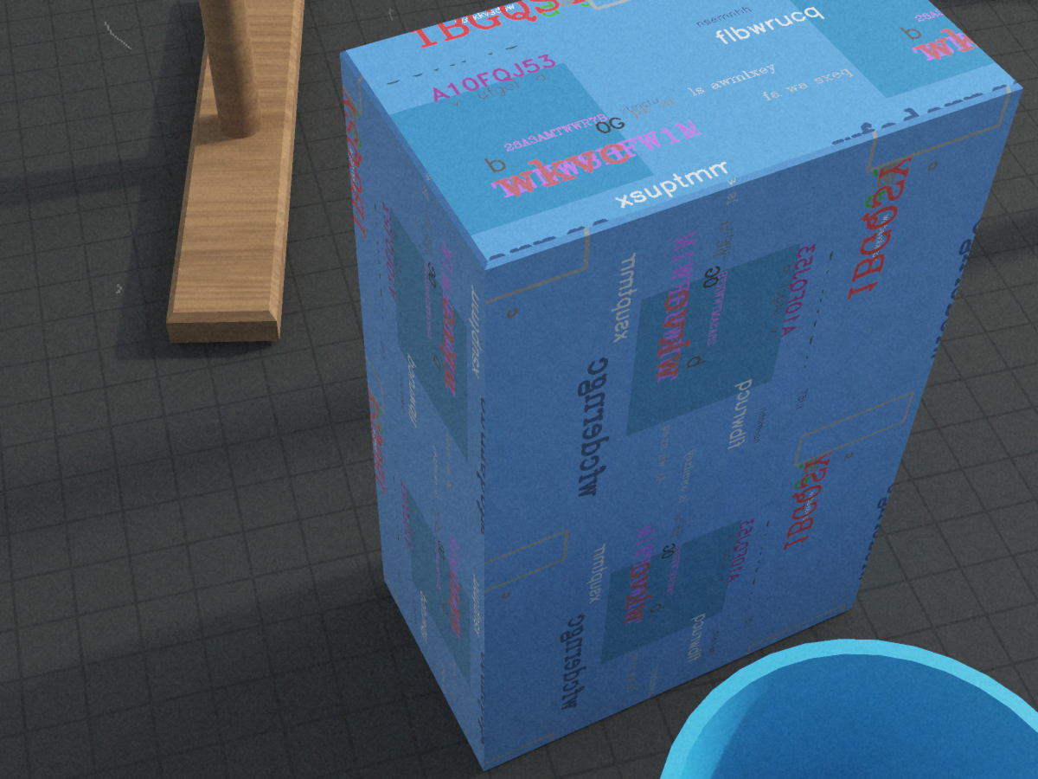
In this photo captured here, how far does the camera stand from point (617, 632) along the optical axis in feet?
1.107

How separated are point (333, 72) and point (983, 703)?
32.4cm

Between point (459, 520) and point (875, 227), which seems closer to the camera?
point (875, 227)

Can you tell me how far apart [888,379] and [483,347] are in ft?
0.337

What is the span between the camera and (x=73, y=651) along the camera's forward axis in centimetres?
37.5

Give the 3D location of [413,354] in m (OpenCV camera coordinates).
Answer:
(-0.019, -0.006, 0.289)

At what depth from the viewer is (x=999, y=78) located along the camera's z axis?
0.867 feet

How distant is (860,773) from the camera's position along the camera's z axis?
297 millimetres

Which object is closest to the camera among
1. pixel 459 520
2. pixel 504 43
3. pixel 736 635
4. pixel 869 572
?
pixel 504 43

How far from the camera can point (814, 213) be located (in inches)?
10.31

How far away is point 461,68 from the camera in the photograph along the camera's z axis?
263mm

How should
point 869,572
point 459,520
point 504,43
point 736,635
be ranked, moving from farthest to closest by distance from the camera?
1. point 869,572
2. point 736,635
3. point 459,520
4. point 504,43

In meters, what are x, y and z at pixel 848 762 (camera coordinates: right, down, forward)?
(0.062, 0.070, 0.296)

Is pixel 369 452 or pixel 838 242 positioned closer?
pixel 838 242

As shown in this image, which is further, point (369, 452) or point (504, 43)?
point (369, 452)

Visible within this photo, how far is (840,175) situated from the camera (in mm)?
258

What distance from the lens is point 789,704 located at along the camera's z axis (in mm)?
281

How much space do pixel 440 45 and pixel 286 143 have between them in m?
0.219

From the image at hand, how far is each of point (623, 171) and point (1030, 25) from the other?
345 millimetres

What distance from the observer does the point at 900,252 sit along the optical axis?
28.2 centimetres

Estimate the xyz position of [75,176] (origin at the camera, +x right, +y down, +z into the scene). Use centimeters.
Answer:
(-13.5, -6.5, 48.3)

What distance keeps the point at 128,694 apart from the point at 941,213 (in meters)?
0.214

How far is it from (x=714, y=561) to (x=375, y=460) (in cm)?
7.8
